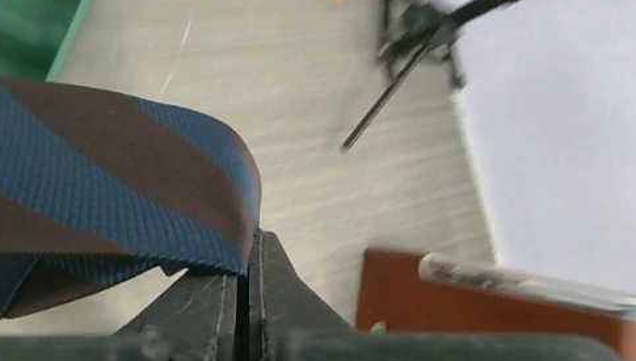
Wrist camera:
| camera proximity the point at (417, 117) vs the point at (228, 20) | the point at (228, 20) |
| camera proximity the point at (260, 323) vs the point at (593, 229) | the point at (260, 323) |
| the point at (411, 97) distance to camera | 19.9 inches |
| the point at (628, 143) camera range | 17.8 inches |
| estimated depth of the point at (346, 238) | 17.8 inches |
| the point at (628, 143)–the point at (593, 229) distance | 3.1 inches |
